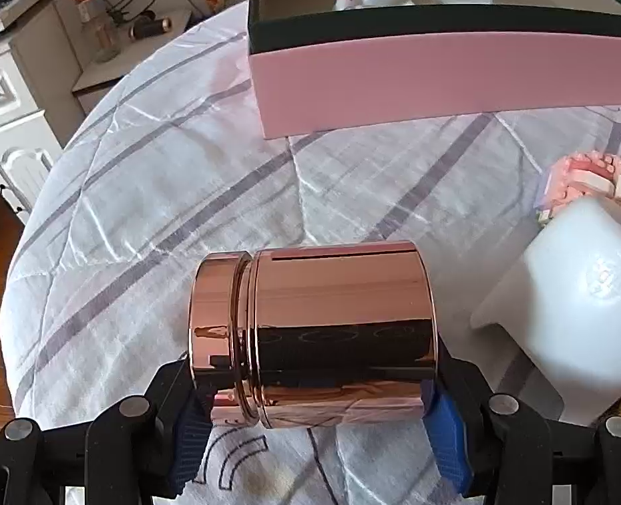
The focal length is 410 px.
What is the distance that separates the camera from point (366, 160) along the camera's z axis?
0.173 meters

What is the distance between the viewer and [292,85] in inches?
6.69

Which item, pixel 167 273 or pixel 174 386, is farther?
pixel 167 273

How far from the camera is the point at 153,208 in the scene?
0.544 feet

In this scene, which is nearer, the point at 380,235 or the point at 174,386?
the point at 174,386

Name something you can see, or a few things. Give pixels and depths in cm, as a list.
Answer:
- rose-gold metal jar [313, 331]: 8.6 cm

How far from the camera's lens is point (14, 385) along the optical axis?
0.125 m

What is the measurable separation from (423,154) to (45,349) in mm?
175

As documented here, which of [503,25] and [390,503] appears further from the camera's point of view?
[503,25]

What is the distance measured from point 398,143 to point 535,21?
0.093 meters

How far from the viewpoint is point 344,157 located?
175mm

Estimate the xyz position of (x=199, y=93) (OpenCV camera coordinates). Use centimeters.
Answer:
(-6.5, -9.2, 22.2)

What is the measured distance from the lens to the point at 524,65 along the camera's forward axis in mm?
168

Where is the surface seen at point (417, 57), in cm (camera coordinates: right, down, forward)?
(4.8, -8.6, 16.4)

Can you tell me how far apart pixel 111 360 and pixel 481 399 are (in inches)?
4.44

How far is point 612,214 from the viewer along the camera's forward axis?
0.270ft

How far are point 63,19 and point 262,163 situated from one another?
104.5cm

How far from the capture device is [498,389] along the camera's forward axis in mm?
108
